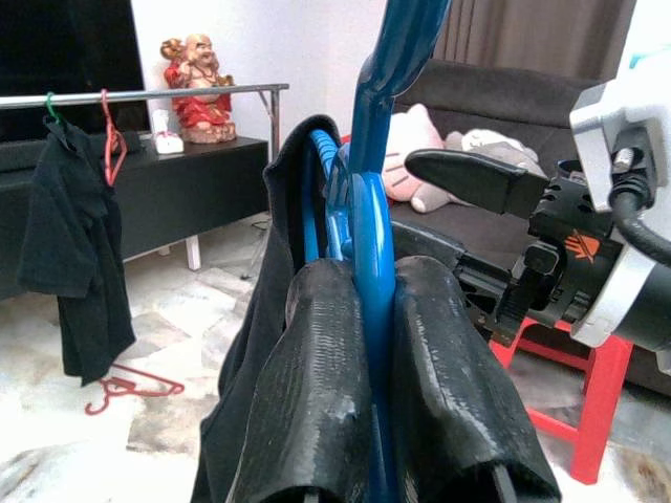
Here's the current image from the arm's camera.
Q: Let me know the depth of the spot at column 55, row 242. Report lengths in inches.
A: Around 33.1 in.
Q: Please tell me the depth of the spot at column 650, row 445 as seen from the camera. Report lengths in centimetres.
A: I'd say 108.9 cm.
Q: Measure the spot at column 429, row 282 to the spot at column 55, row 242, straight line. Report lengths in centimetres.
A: Close to 96.2 cm.
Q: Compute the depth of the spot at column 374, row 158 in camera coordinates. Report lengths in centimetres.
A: It's about 9.6 cm away.
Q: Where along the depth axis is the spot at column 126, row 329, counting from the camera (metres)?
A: About 1.084 m from the camera.
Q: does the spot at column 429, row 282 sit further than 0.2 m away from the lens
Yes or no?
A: No.
